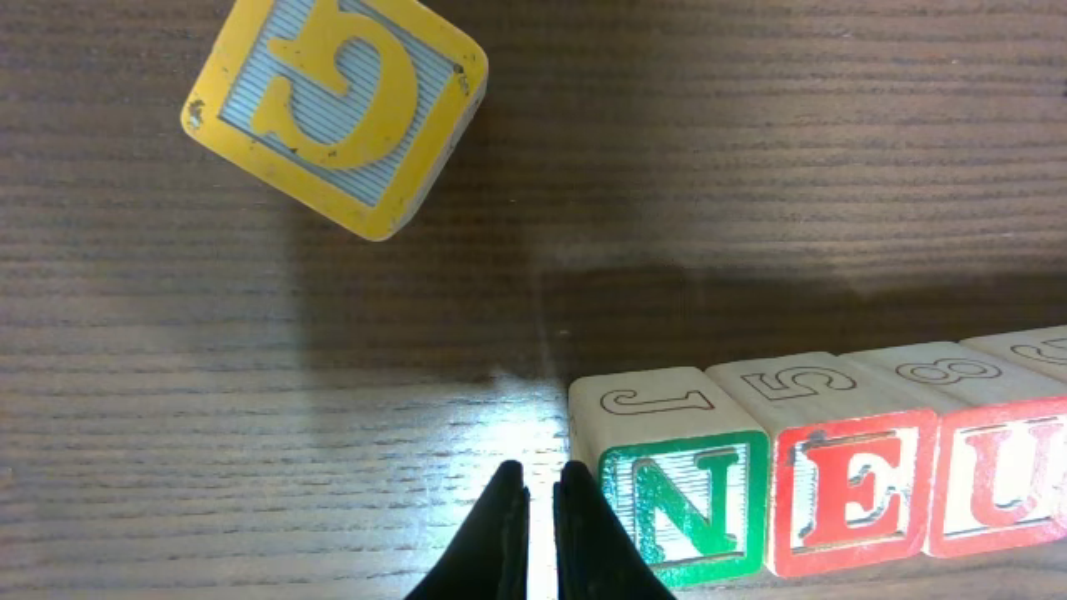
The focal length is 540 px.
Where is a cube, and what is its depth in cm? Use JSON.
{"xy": [1002, 442], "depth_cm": 9.3}
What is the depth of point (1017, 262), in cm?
12.1
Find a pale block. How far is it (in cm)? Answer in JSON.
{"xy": [854, 432], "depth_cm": 8.9}
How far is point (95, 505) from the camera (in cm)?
11.0
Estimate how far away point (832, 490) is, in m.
0.091
